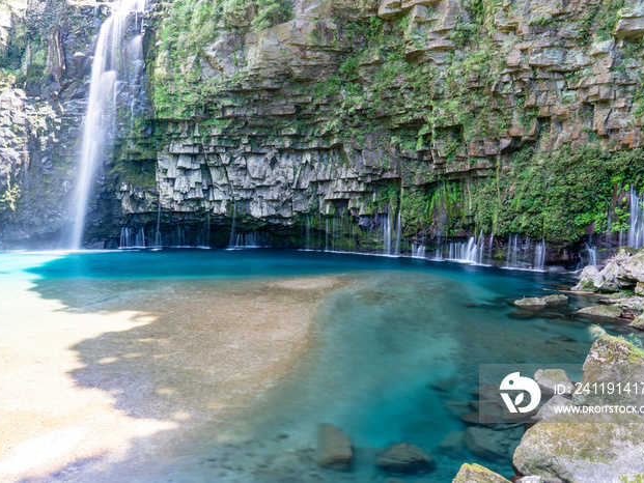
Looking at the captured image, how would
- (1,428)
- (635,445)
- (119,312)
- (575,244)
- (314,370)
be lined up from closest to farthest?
1. (635,445)
2. (1,428)
3. (314,370)
4. (119,312)
5. (575,244)

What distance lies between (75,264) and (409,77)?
64.0 ft

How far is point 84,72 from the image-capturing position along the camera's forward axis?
30755 millimetres

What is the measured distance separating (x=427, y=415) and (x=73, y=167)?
30676 millimetres

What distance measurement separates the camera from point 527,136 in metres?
21.1

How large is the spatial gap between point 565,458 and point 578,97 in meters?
18.6

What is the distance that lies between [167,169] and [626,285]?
25763 millimetres

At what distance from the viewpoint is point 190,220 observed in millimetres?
32400

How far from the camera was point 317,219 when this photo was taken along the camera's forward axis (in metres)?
30.3

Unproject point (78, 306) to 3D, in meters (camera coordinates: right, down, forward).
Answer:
(-7.29, 1.94, 13.85)

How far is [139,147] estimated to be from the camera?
1189 inches

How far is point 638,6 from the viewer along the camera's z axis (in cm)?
1772

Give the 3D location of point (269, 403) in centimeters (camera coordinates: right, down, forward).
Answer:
(-84, 257, 736)

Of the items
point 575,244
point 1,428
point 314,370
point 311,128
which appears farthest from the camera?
point 311,128

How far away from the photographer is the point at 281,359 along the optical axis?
9.33m

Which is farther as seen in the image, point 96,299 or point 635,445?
point 96,299

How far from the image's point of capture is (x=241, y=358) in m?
9.27

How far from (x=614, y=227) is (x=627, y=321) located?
9542mm

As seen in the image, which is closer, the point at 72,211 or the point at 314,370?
the point at 314,370

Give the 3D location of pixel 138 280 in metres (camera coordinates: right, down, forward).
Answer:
(-7.45, 1.58, 18.81)

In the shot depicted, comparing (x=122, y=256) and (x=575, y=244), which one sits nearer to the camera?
(x=575, y=244)

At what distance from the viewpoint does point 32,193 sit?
3064 cm

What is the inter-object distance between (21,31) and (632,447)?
126 ft
